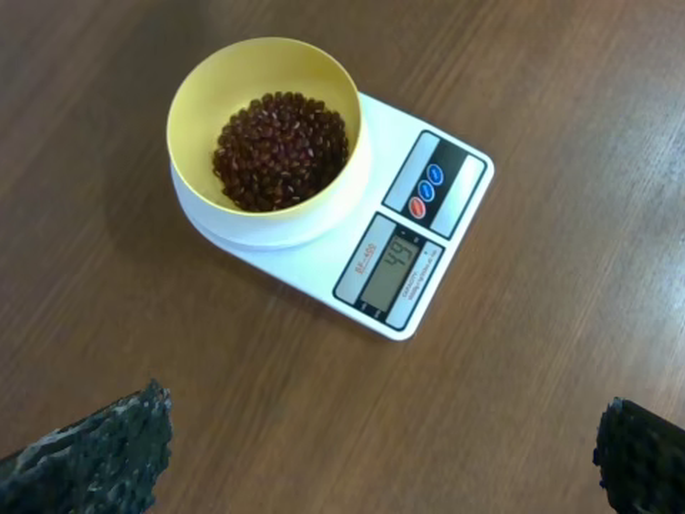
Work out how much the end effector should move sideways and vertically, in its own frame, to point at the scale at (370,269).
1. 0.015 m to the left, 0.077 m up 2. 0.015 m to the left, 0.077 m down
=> 2
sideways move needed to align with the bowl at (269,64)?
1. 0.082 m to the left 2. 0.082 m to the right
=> 1
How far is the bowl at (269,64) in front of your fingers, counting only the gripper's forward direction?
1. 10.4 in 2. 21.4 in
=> 1
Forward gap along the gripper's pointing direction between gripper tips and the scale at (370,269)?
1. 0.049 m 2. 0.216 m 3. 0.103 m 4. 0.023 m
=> 2
